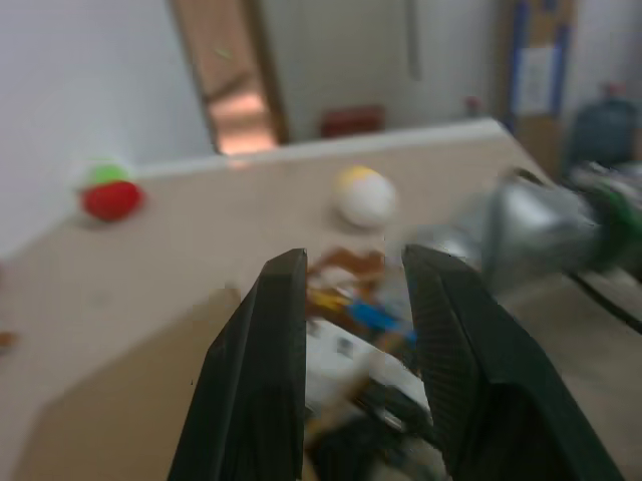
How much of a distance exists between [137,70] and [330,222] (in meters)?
0.706

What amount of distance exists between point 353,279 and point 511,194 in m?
0.160

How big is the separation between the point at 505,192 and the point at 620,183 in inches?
2.89

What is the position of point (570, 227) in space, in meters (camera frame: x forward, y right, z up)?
(0.241, 0.152, 0.008)

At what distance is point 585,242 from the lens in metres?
0.248

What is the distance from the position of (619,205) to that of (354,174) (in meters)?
0.312

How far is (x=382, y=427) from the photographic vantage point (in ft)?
0.633

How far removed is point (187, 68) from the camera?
1.132 metres

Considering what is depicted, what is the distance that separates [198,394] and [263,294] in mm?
20

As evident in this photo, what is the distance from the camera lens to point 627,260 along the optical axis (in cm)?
25.6

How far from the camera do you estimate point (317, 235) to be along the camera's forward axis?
1.613 feet

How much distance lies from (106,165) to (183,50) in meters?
0.529

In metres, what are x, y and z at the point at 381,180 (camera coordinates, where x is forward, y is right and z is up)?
(0.510, 0.078, 0.078)

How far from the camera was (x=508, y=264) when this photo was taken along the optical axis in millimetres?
242

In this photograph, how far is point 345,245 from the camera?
46.5 cm

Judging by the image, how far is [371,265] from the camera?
0.393 m

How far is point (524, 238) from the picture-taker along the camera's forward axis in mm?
237

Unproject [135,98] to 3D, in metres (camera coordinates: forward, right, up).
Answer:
(0.909, -0.425, 0.330)
